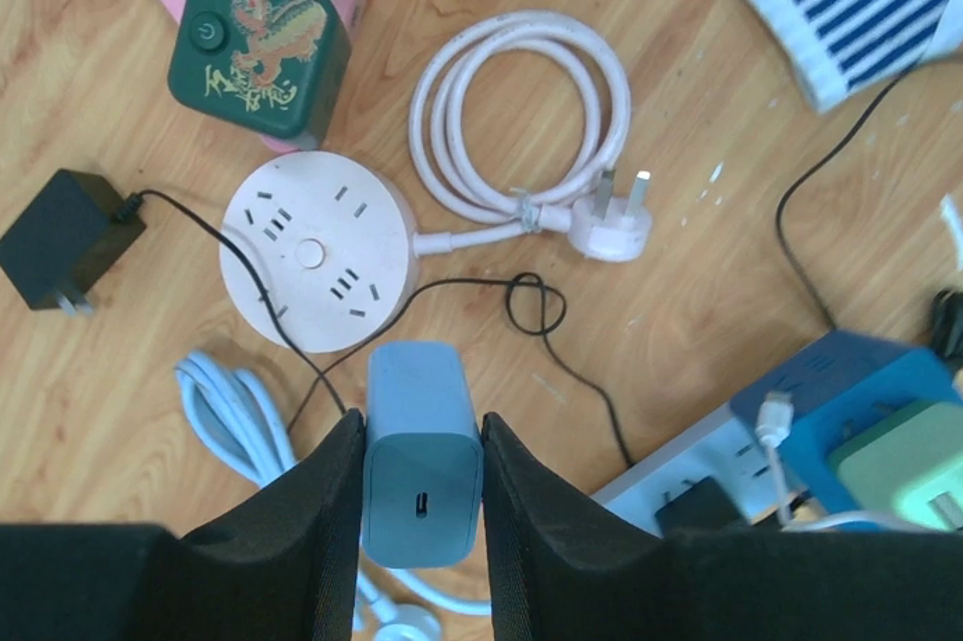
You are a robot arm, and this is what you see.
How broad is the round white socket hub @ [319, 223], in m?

0.082m.

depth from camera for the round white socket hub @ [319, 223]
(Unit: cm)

29.7cm.

